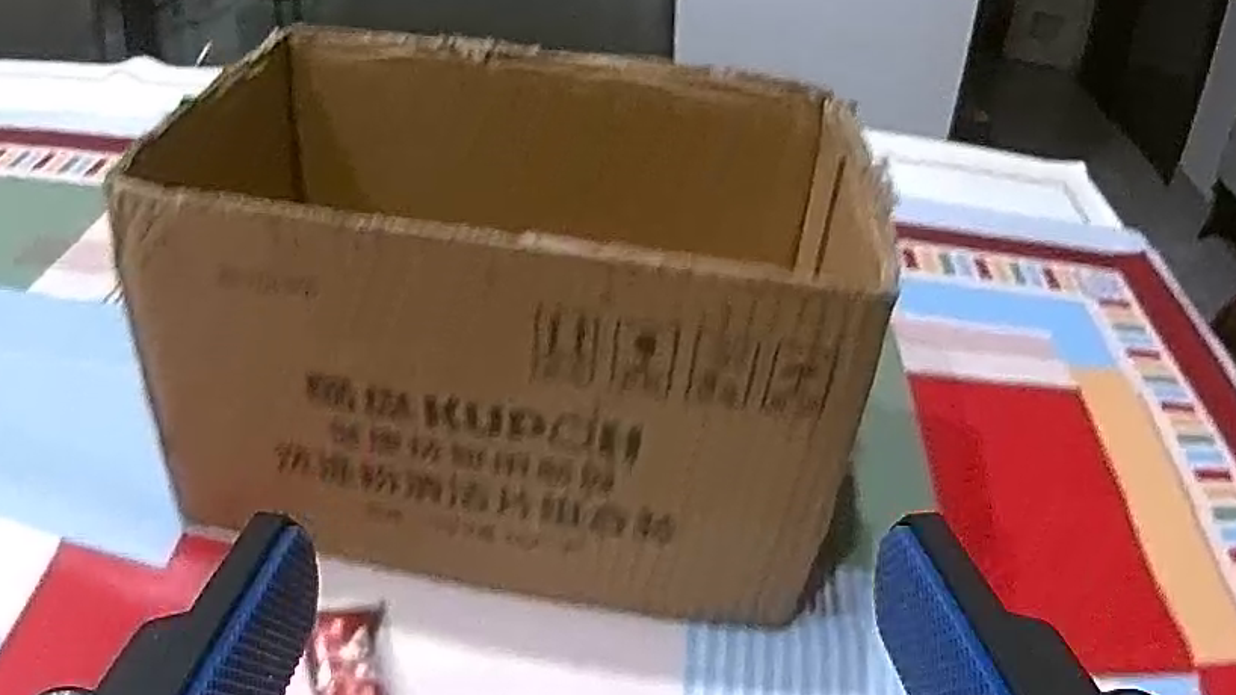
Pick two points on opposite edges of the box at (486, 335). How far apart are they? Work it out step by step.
Real span ≈ 20.2 cm
Opposite edges: (448, 578), (531, 50)
Span in pixels = √((531 − 448)² + (578 − 50)²) = 534 px
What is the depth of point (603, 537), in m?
0.289
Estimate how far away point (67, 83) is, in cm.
70.1
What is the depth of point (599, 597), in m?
0.308
